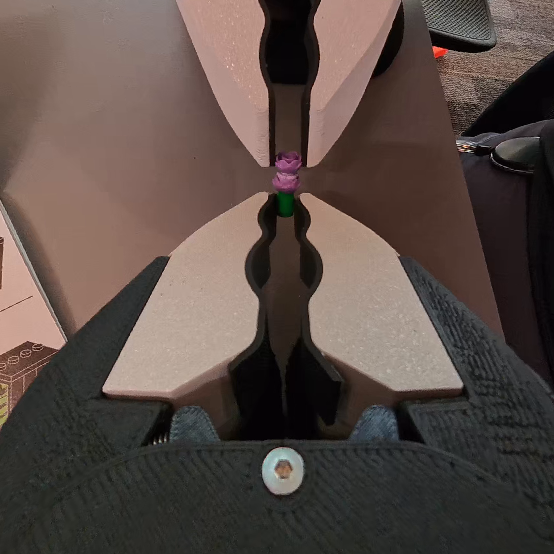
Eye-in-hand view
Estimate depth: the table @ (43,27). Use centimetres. 15.6 cm
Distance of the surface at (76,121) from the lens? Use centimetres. 15.3 cm
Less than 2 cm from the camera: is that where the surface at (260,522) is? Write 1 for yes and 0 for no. 0
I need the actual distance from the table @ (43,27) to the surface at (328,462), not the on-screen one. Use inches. 8.4 in
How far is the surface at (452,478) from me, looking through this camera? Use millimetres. 53 mm
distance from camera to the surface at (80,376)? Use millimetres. 71 mm
